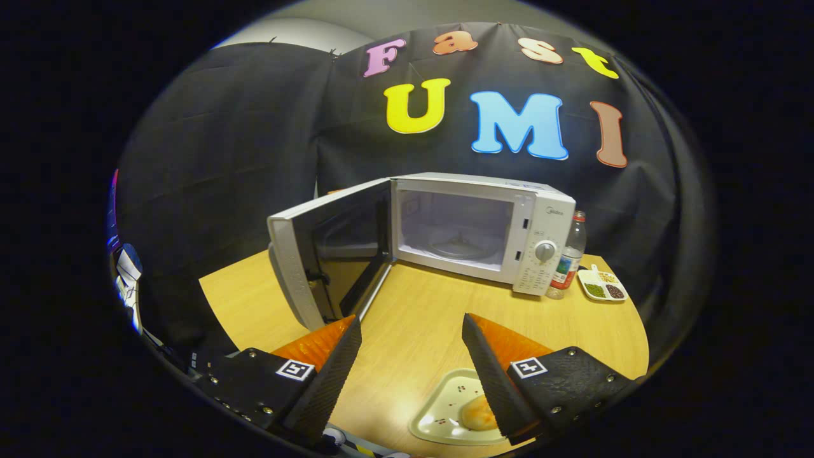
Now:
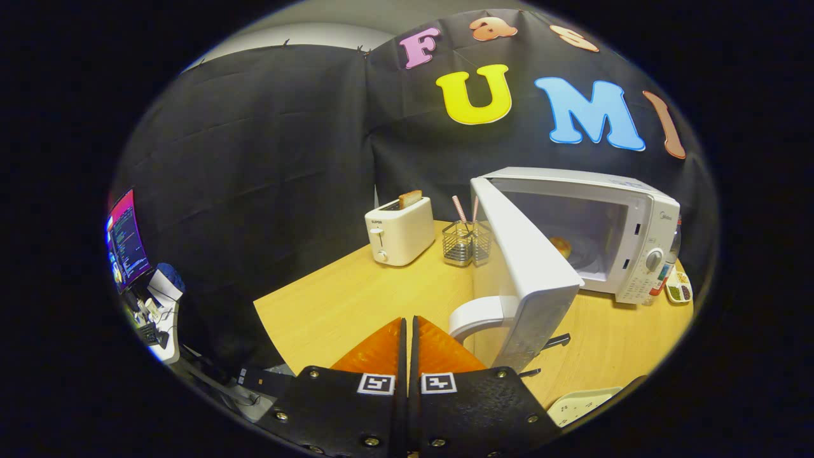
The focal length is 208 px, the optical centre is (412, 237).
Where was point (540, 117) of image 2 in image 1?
[468, 128]
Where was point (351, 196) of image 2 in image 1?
[292, 193]
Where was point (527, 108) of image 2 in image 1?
[459, 119]
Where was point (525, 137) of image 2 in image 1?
[451, 146]
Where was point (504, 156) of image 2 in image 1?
[430, 163]
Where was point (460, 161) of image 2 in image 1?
[391, 166]
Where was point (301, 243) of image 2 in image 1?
[243, 233]
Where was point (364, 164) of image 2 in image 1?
[307, 163]
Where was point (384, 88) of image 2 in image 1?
[339, 93]
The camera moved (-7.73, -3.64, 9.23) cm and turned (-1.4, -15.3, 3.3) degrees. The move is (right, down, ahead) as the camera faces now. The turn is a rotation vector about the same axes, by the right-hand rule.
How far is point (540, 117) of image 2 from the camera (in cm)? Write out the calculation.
Match in image 1: (468, 128)
Lens distortion: too large to triangulate
Depth by eye ≈ 47.2 cm
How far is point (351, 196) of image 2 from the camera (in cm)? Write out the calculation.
Match in image 1: (292, 193)
Lens distortion: too large to triangulate
Depth by eye ≈ 93.3 cm
